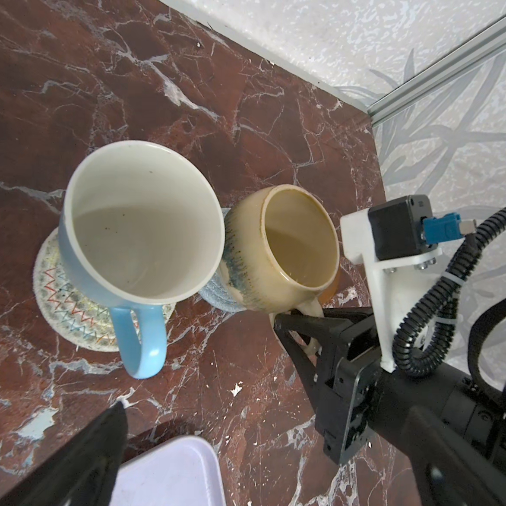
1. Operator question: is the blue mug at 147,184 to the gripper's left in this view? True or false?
True.
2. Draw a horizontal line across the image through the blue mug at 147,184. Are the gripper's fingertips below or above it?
In the image, the gripper's fingertips are below the blue mug at 147,184.
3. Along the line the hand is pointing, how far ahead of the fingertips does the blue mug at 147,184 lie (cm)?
Along where the gripper points, the separation between its tips and the blue mug at 147,184 is 13.0 centimeters.
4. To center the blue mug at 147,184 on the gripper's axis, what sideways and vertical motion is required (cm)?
The alignment correction needed for the blue mug at 147,184 in the tool frame is 7.5 centimeters left and 4.2 centimeters up.
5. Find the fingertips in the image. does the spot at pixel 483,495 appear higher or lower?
The spot at pixel 483,495 is lower in the image.
